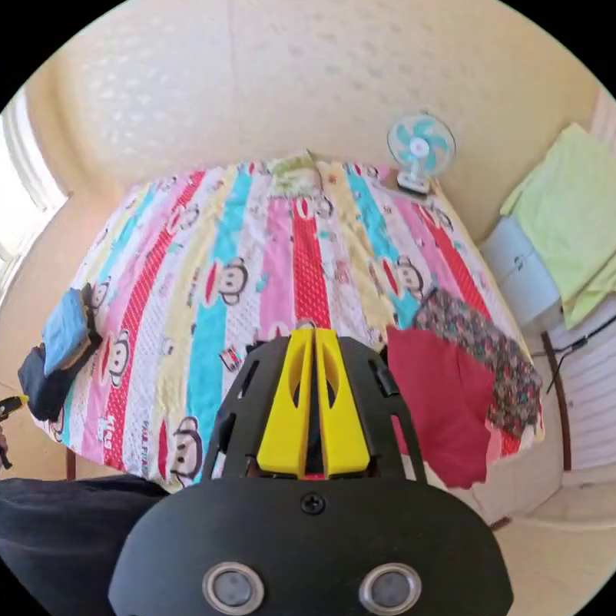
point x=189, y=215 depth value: 104.0 cm
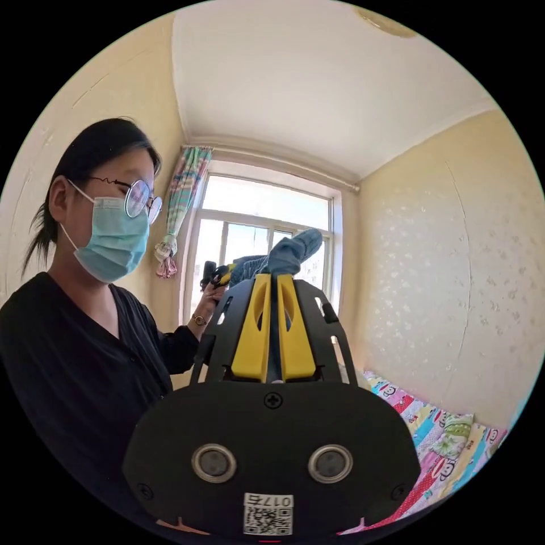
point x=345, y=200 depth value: 208.5 cm
